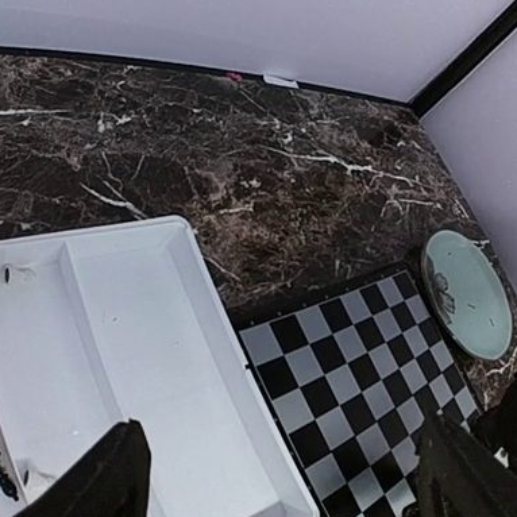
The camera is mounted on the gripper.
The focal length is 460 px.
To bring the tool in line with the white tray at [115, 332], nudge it left.
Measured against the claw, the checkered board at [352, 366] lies right.
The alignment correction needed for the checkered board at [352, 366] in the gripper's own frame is 72 mm right and 228 mm down.
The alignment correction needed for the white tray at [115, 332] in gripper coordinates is 124 mm left and 141 mm down.
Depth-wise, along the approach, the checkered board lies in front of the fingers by 255 mm.
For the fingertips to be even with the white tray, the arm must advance 198 mm.
